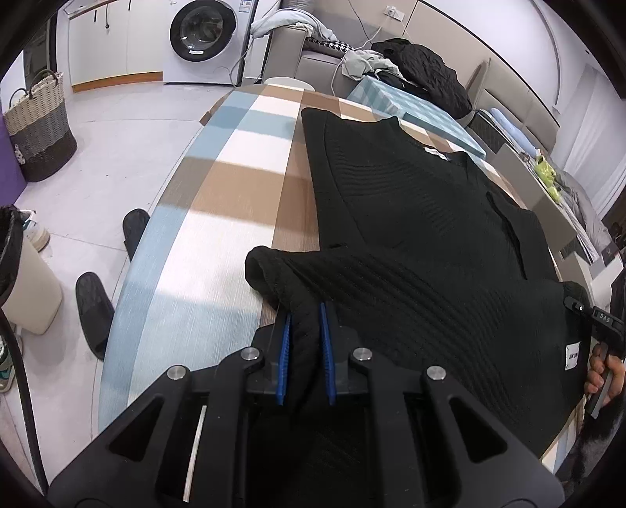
depth diff the spot at pixel (139, 362) - the spot at pixel (279, 351) = 1.2 in
the spot at pixel (279, 351)–the spot at pixel (133, 101) distance = 88.6 in
distance from camera to the spot at pixel (146, 387) = 4.2 in
